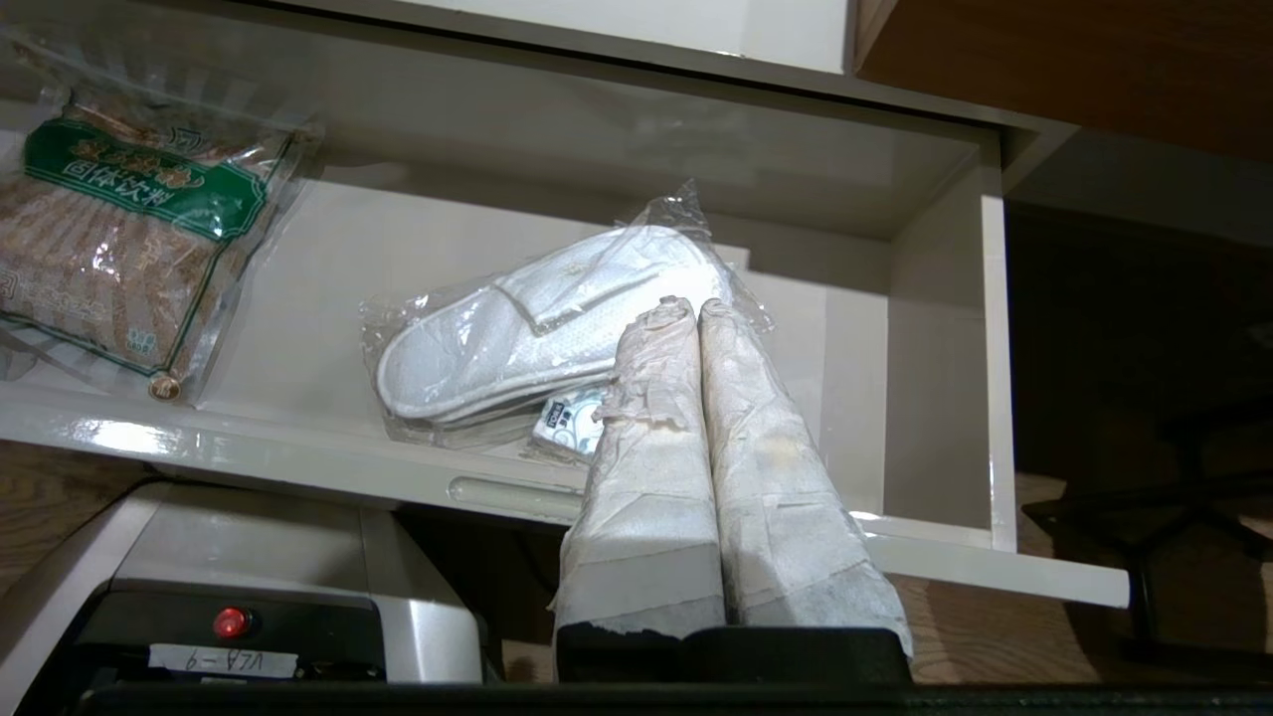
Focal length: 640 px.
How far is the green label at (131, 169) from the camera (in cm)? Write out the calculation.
Physical size ≈ 18.8 cm
Endpoints: (29, 134), (257, 214)
Size in pixels = √((257 − 29)² + (214 − 134)²) = 242 px
Depth = focal length × physical size ÷ size in pixels = 640 × 18.8 ÷ 242 = 49.7 cm
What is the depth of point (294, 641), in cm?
57.5
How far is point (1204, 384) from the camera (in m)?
0.985
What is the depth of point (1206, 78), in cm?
33.7
